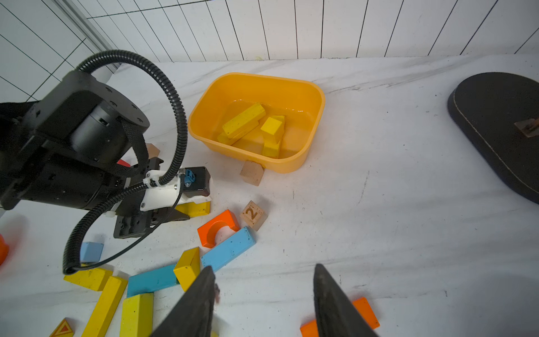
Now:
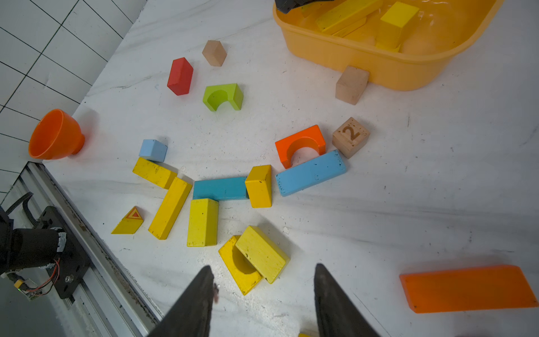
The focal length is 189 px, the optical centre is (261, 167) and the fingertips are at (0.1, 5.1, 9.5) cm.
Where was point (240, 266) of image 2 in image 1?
out of view
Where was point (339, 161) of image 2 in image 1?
[248, 236]
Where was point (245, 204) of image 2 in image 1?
[177, 289]
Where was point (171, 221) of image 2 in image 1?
[104, 326]
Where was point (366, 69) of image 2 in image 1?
[258, 162]
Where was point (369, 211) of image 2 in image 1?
[275, 273]
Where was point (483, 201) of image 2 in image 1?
[344, 249]
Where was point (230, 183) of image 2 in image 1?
[162, 272]
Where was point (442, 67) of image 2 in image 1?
[306, 155]
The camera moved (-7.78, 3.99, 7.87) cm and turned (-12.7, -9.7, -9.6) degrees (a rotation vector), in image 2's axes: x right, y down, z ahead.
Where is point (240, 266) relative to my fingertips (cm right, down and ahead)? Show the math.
Same point in image 1: out of view, so can't triangulate
Depth ≈ 23.1 cm
Right of the camera ≈ -2.5 cm
Down from the camera ≈ 11.2 cm
From the fingertips = (right, down, depth) − fingertips = (-2.5, 11.2, 23.1) − (0.1, 5.1, 9.5) = (-2.6, 6.1, 13.6) cm
Between the fingers? no
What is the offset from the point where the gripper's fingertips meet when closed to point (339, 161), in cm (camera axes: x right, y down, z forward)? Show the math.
Same point in image 1: (248, 236)
Lens distortion: small
Without the rotation = (248, 236) rotated by (12.7, 9.7, 9.6) degrees = (273, 191)
Parallax in x = 273 − 339 = -66 px
Pixels from centre = 273 − 261 = 12 px
Depth = (focal length × move right − pixels from centre × move ahead) ÷ parallax = (189 × (-7.78) − 12 × 7.87) ÷ (-66) = (-1470.42 − 94.44) ÷ (-66) = -1564.86 ÷ (-66) = 23.7 cm
Right of the camera = (x − centre x) × depth ÷ focal length = (339 − 261) × 23.7 ÷ 189 = 9.8 cm
Down from the camera = (y − centre y) × depth ÷ focal length = (161 − 167) × 23.7 ÷ 189 = -0.8 cm
From the fingertips = (right, down, depth) − fingertips = (9.8, -0.8, 23.7) − (0.1, 5.1, 9.5) = (9.7, -5.9, 14.2) cm
Between the fingers? no
